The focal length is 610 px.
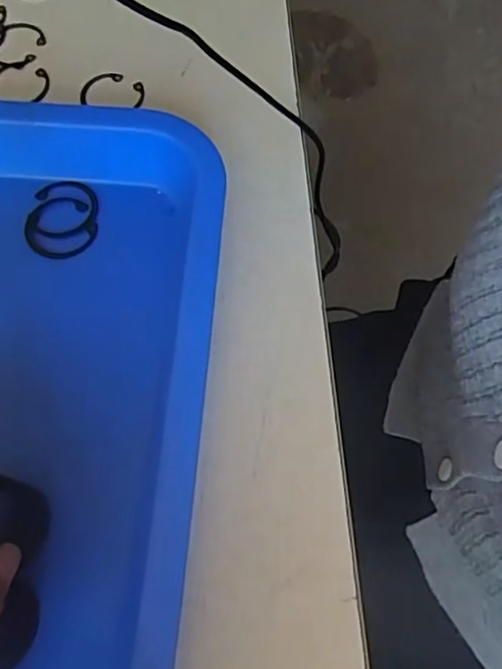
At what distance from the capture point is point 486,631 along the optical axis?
0.325 meters

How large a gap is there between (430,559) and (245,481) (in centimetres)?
14.0

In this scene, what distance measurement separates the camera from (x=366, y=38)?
137.2 cm

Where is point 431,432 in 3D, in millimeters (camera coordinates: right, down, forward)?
(100, 54, 340)

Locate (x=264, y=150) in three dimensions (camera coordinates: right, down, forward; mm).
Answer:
(8, -102, 335)

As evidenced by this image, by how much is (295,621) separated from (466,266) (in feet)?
0.515

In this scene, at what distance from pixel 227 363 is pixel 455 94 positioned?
4.383 feet

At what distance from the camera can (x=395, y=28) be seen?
140.1 cm

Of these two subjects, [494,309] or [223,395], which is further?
[223,395]

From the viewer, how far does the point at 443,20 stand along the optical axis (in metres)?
1.437

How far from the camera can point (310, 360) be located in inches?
11.19

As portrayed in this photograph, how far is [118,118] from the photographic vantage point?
300 mm

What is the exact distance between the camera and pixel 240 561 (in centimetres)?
24.9

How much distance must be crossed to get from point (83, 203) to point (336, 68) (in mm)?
1218

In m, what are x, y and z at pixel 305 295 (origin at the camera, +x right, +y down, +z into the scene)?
(0.026, -0.019, 0.297)

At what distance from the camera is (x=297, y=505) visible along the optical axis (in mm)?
259

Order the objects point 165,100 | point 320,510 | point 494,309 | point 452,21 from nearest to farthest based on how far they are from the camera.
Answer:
point 494,309, point 320,510, point 165,100, point 452,21

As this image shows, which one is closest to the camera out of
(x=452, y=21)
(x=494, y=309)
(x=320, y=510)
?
(x=494, y=309)

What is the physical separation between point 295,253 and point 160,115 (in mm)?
96

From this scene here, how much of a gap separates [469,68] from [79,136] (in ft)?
4.435

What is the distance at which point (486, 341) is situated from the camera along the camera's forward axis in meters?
0.240

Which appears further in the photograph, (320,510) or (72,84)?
(72,84)

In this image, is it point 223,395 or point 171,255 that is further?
point 171,255
